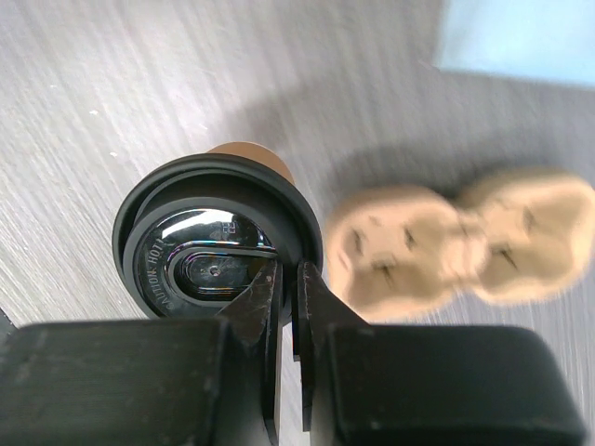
Prompt: Is pixel (x=440, y=199) further away from the camera than pixel (x=548, y=259)? Return a boolean.
Response: false

Prompt: Is pixel (x=306, y=186) further away from the camera than pixel (x=211, y=295)? Return a boolean.
Response: true

Prompt: Along the viewing direction, how far away is pixel (x=342, y=191)? [centimeters]
Response: 32.7 cm

Prompt: Looking at this photo, what's the depth of pixel (x=524, y=298)? [centimeters]
Response: 30.5 cm

Prompt: Roughly how far is pixel (x=306, y=186) from pixel (x=548, y=259) in the actual scene? [centimeters]
Response: 22.1 cm

